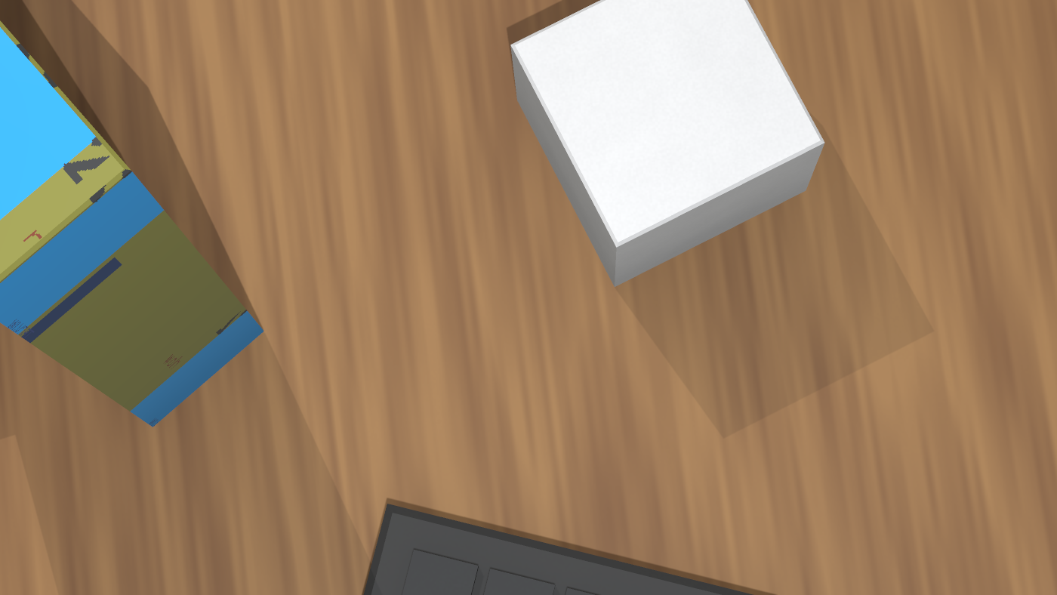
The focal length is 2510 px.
the cube seen at (664, 123) → point (491, 445) length - 9.7 cm
true distance point (648, 214) to point (700, 296) - 5.7 cm
est. distance point (688, 308) to point (79, 169) - 21.9 cm
point (496, 593) camera distance - 60.1 cm
point (688, 308) distance from lens - 62.9 cm
the cube seen at (664, 123) depth estimate - 58.1 cm
